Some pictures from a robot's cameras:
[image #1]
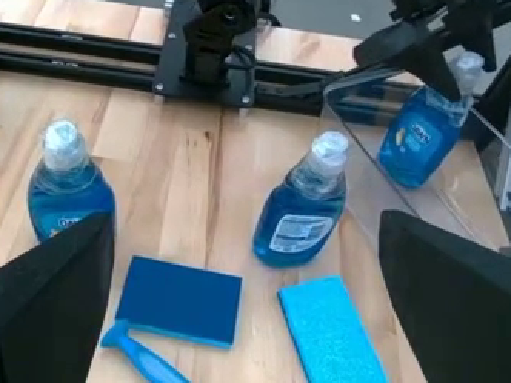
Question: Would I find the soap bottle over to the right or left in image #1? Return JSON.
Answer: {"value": "right"}

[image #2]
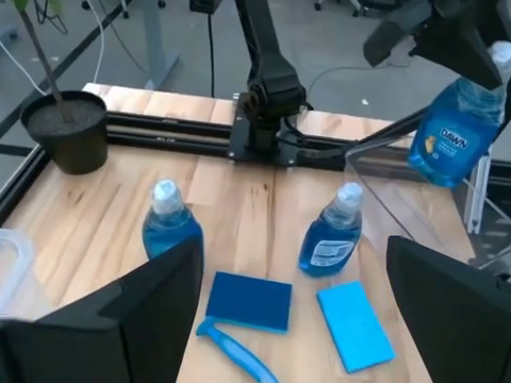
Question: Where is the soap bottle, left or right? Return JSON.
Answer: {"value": "left"}

